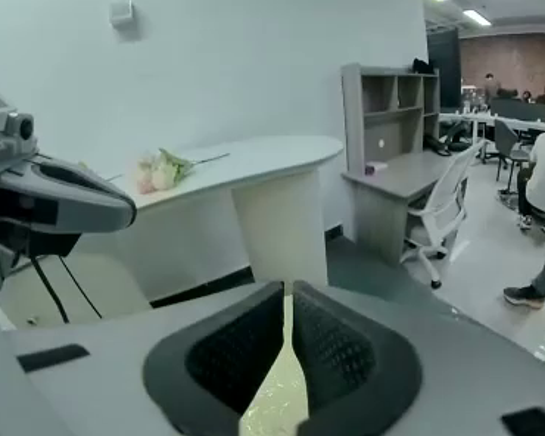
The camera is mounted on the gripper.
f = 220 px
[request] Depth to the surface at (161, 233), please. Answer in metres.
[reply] 0.932 m
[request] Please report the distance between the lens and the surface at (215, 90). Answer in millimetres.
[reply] 776 mm
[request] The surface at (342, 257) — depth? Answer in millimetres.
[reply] 1305 mm
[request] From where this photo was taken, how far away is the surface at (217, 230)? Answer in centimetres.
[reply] 102.9 cm
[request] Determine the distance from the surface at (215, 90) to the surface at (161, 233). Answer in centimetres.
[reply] 64.3 cm
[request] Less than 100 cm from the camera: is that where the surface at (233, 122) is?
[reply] yes
